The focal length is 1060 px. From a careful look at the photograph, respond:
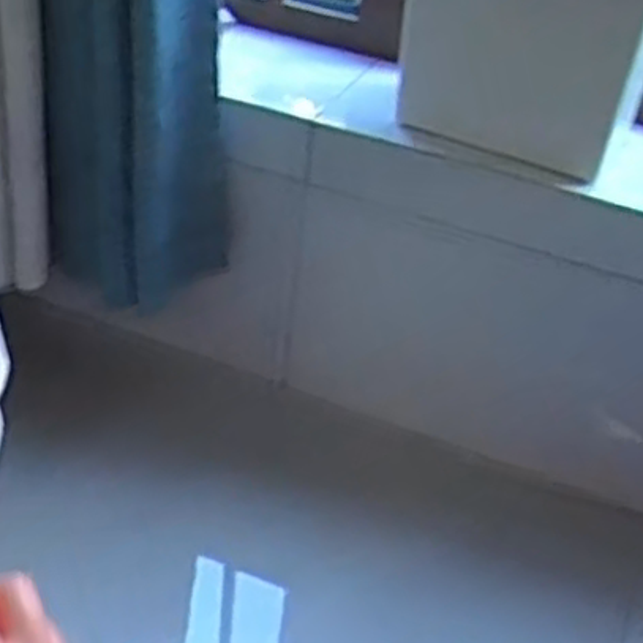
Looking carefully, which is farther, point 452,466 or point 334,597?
point 334,597

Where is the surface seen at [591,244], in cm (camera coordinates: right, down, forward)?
(28.4, -8.2, 111.6)

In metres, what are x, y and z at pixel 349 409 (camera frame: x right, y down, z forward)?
(0.039, 0.123, 1.484)

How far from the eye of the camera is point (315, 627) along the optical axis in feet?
6.032

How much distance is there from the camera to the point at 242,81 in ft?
3.870

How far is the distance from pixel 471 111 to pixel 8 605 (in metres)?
0.773

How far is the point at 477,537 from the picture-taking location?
4.721ft

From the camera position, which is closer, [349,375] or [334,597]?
[349,375]

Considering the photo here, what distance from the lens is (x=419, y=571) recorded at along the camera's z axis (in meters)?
1.599

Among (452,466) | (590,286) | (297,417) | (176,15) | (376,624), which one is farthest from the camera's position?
(376,624)

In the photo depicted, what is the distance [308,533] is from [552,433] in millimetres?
509

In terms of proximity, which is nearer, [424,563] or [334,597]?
[424,563]

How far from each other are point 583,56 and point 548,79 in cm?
4.2

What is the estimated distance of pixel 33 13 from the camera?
0.974 m

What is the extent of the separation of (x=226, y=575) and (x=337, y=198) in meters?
0.905

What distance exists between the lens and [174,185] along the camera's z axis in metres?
1.075

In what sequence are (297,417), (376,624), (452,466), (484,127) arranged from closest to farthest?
1. (484,127)
2. (452,466)
3. (297,417)
4. (376,624)

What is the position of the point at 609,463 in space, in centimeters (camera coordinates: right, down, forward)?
(37.7, 18.6, 140.5)

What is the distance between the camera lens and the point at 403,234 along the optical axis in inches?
48.32

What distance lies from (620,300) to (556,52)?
0.312 meters

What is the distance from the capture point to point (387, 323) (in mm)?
1368

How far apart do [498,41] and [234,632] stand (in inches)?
48.14

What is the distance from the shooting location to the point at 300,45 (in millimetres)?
1253
